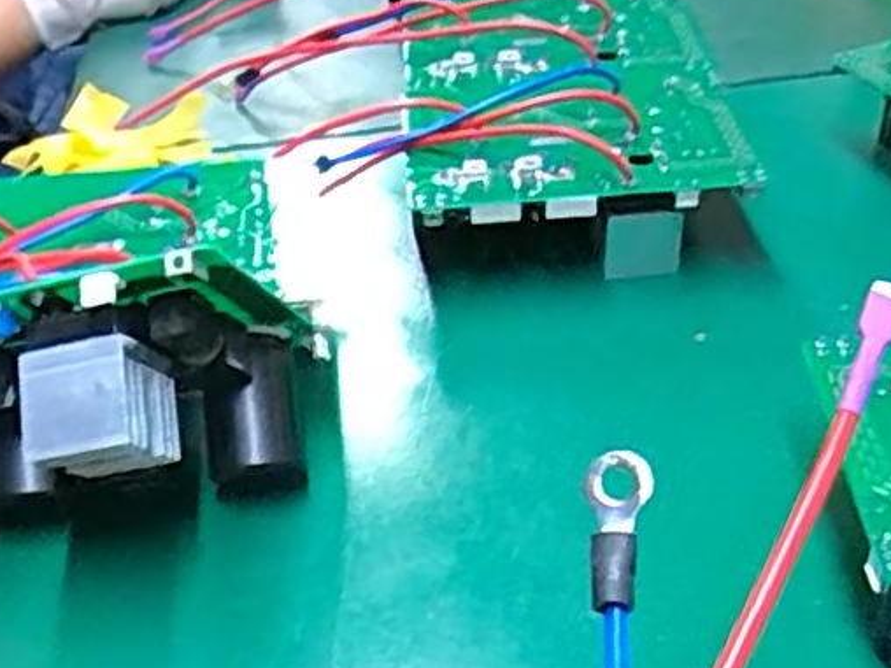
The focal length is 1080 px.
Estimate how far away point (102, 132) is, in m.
0.586
